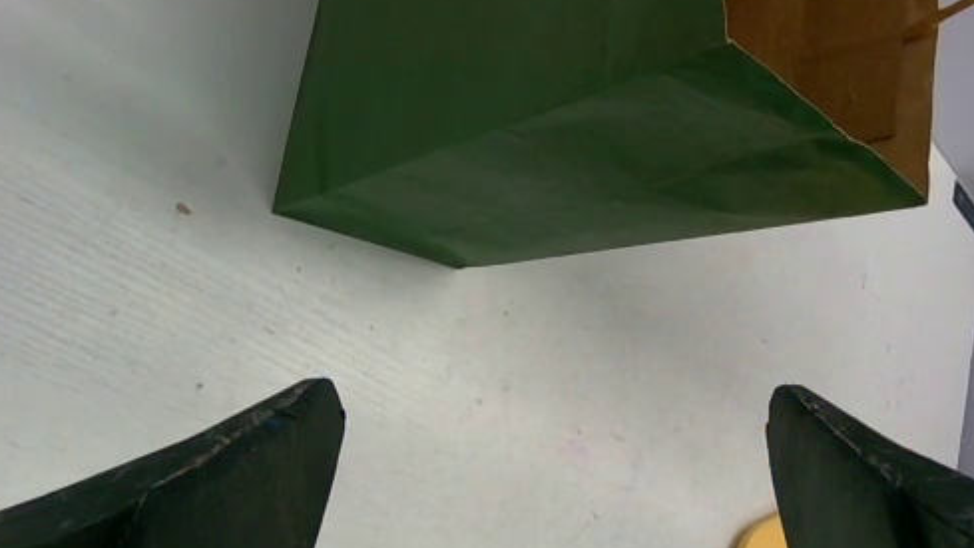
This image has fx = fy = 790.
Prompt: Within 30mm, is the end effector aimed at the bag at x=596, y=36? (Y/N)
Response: Y

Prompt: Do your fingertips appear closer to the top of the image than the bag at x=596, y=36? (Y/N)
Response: N

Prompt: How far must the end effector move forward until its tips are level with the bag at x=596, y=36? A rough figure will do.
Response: 11cm

